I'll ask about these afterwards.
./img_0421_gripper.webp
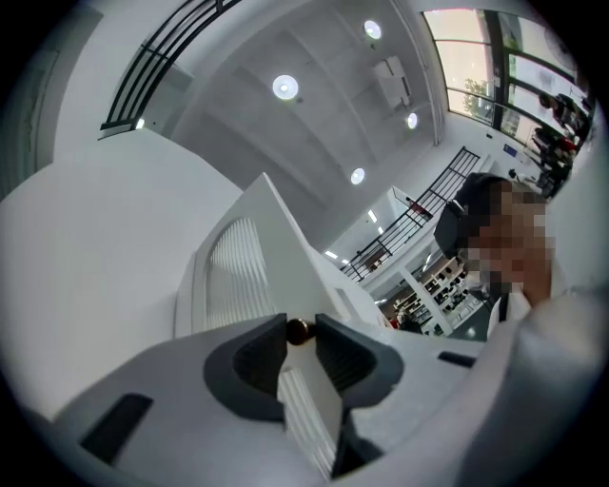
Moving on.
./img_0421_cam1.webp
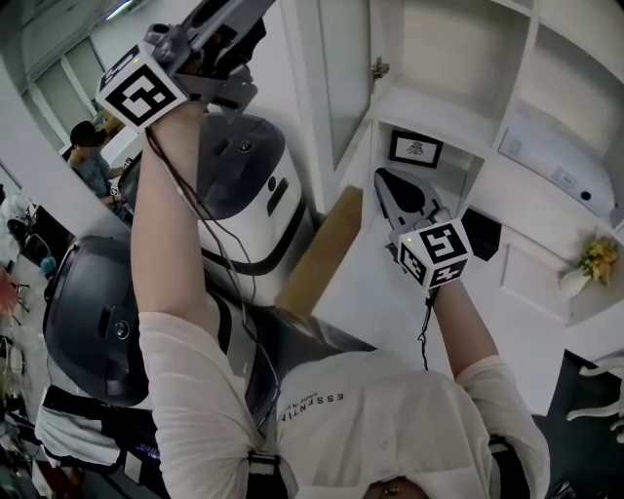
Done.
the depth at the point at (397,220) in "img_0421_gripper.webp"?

around 4.78m

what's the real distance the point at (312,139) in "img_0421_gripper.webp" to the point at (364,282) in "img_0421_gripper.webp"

around 4.86m

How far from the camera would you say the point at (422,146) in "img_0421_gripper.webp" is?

around 4.10m

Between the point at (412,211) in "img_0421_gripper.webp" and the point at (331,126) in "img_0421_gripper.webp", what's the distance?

around 3.97m

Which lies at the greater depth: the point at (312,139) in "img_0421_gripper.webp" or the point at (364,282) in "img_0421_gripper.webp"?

the point at (364,282) in "img_0421_gripper.webp"

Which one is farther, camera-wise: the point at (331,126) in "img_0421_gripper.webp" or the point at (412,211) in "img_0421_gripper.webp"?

the point at (412,211) in "img_0421_gripper.webp"

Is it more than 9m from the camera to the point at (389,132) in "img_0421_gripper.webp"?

nope

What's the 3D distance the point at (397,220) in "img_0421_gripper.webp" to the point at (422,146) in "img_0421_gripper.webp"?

around 3.40m

